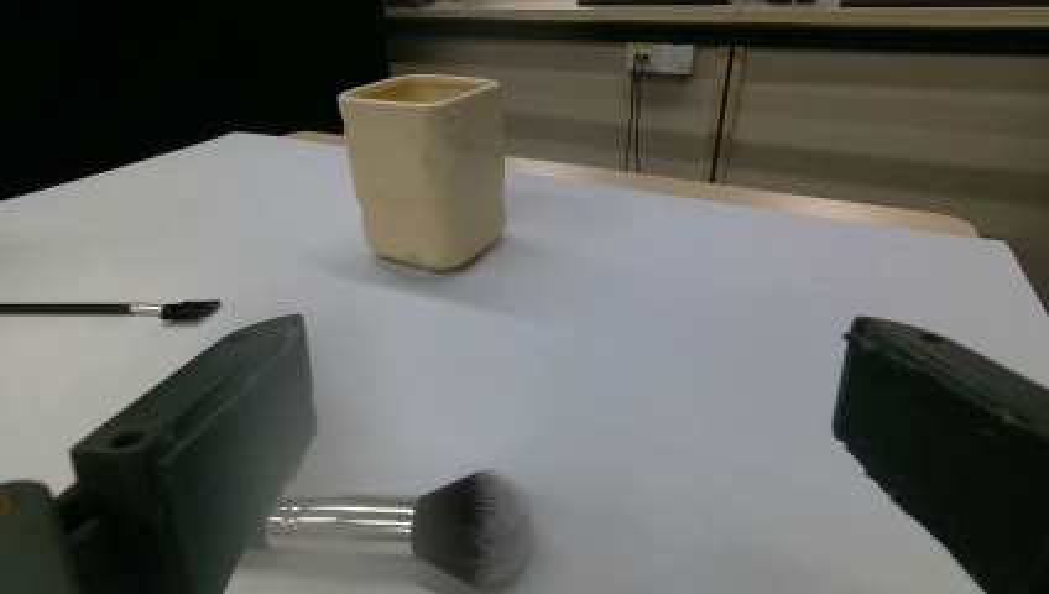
1. By the rule that equal-sized things look smaller with distance, which of two equal-sized objects at these positions would seem smallest, the beige cup or the silver ferrule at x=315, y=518?
the beige cup
2. Using a depth slice that isolates whichever of the beige cup and the silver ferrule is nearer, would the slice exclude the silver ferrule?
no
